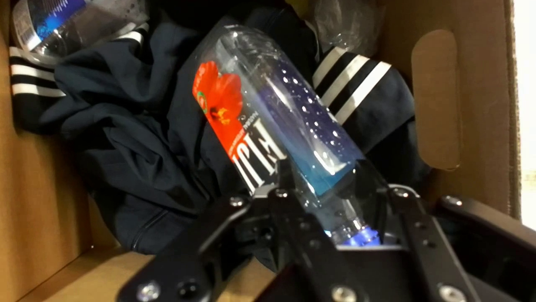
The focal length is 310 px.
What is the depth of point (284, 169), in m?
0.15
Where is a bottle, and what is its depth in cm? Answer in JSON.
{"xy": [272, 122], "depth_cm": 18.3}
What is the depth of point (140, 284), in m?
0.08
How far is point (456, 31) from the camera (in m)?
0.22
